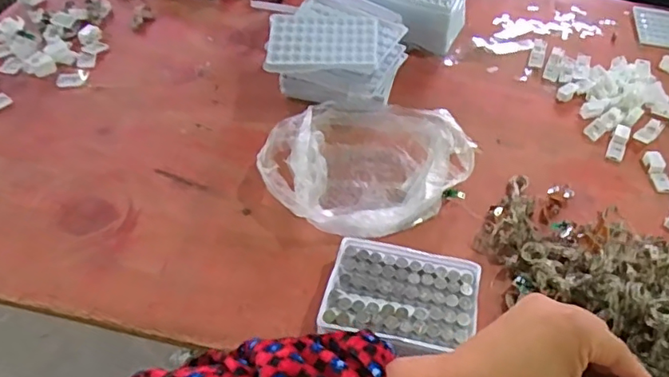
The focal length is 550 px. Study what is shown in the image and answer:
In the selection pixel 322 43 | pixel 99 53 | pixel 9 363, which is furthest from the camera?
pixel 9 363

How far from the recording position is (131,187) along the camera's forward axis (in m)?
0.593

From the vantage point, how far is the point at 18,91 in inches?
27.33

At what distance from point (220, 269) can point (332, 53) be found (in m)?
0.268

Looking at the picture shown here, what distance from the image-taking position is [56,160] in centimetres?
61.3

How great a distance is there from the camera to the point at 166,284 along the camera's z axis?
515 millimetres

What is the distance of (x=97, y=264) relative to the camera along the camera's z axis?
53.1 cm

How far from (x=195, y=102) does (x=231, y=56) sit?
103 mm

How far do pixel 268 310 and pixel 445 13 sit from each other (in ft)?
1.480

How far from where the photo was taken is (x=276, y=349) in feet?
1.070

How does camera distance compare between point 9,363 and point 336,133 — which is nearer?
point 336,133

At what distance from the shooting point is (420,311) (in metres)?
0.452

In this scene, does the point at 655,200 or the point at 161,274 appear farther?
the point at 655,200

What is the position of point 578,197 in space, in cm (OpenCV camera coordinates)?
(27.0, 1.0, 58.4)

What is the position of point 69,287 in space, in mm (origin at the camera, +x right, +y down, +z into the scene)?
(-236, 89, 516)

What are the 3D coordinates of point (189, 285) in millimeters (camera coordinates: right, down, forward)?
(-131, 89, 516)

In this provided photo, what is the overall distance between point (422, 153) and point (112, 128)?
1.150ft

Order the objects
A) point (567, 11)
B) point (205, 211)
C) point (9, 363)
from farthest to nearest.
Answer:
point (9, 363)
point (567, 11)
point (205, 211)

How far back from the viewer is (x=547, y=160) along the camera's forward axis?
2.072 ft

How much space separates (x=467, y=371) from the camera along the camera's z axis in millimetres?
303

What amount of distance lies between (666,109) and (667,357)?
38.5cm

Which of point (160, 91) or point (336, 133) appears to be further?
point (160, 91)

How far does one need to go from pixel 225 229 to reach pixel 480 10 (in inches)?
20.55
